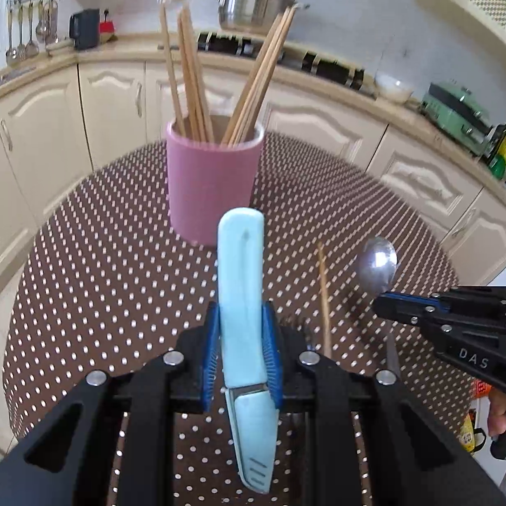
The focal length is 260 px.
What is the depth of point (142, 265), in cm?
22.9
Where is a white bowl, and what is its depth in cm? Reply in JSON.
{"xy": [393, 90], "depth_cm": 61.2}
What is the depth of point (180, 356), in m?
0.078
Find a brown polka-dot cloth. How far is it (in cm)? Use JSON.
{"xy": [111, 287], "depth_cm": 20.7}
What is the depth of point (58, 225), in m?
0.240
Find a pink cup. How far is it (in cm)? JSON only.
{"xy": [210, 177], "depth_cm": 19.1}
